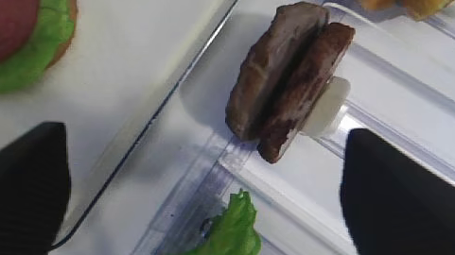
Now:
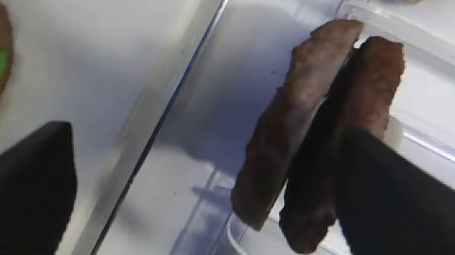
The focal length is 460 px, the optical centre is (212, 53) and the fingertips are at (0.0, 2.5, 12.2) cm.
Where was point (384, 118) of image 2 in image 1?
[332, 57]
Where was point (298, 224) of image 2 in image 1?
[269, 127]
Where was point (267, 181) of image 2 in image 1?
[251, 84]
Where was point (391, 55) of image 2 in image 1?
[342, 26]
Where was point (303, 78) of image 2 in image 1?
[281, 21]
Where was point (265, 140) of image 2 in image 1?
[253, 59]
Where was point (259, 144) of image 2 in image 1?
[249, 62]
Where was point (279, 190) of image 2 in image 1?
[258, 98]
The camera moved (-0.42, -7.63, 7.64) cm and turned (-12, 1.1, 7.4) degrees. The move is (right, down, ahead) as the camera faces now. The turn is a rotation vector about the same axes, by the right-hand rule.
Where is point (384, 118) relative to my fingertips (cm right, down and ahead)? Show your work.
Same point in image 1: (332, 57)
Lens distortion: small
Corrected for the turn = (332, 57) rotated by (12, -1.1, -7.4) degrees = (319, -56)
Shift in y = -56 − 118 = -174 px
Pixels from centre = -56 − 53 = -109 px
Depth = (focal length × move down − pixels from centre × move ahead) ÷ shift = (460 × (-7.63) − (-109) × 7.64) ÷ (-174) = (-3509.8 − (-832.76)) ÷ (-174) = -2677.04 ÷ (-174) = 15.4 cm
Right of the camera = (x − centre x) × depth ÷ focal length = (384 − 212) × 15.4 ÷ 460 = 5.8 cm
Down from the camera = (y − centre y) × depth ÷ focal length = (118 − 53) × 15.4 ÷ 460 = 2.2 cm
From the fingertips = (right, down, depth) − fingertips = (5.8, 2.2, 15.4) − (0.0, 2.5, 12.2) = (5.8, -0.3, 3.2) cm
Between the fingers? no
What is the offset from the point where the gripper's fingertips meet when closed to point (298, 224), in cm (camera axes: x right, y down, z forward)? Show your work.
Same point in image 1: (269, 127)
Lens distortion: small
Corrected for the turn = (269, 127) rotated by (12, -1.1, -7.4) degrees = (262, 23)
Shift in y = 23 − 224 = -201 px
Pixels from centre = 23 − 53 = -30 px
Depth = (focal length × move down − pixels from centre × move ahead) ÷ shift = (460 × (-7.63) − (-30) × 7.64) ÷ (-201) = (-3509.8 − (-229.2)) ÷ (-201) = -3280.6 ÷ (-201) = 16.3 cm
Right of the camera = (x − centre x) × depth ÷ focal length = (298 − 212) × 16.3 ÷ 460 = 3.0 cm
Down from the camera = (y − centre y) × depth ÷ focal length = (224 − 53) × 16.3 ÷ 460 = 6.1 cm
From the fingertips = (right, down, depth) − fingertips = (3.0, 6.1, 16.3) − (0.0, 2.5, 12.2) = (3.0, 3.6, 4.1) cm
Between the fingers? no
